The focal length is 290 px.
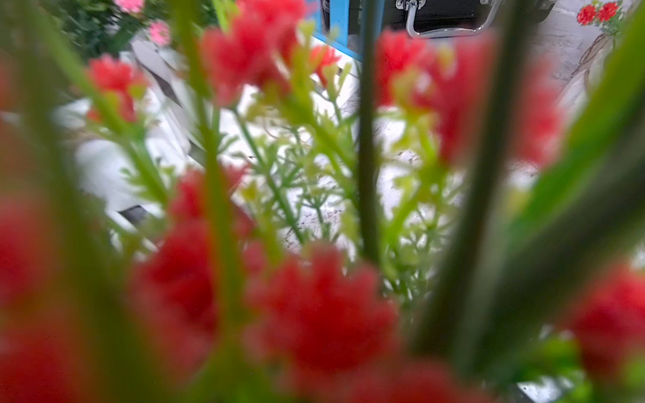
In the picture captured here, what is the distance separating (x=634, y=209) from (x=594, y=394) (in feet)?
0.095

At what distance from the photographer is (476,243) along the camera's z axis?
4.3cm

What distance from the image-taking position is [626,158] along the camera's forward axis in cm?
3.9

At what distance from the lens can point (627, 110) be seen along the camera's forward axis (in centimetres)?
4.5

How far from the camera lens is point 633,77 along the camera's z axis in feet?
0.149

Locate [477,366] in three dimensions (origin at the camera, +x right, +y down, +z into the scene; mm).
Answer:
(24, 23, 41)

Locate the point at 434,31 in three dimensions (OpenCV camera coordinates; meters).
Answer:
(0.137, -0.193, 0.350)

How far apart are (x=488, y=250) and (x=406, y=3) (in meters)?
0.357

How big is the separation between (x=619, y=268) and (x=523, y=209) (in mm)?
16

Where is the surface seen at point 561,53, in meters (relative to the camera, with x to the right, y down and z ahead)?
(0.300, -0.173, 0.343)

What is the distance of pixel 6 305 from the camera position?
3.7 centimetres

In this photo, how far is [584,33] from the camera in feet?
1.190

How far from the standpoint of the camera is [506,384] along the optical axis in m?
0.065

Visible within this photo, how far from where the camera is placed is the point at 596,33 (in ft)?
1.189

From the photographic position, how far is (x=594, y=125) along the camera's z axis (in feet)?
0.155
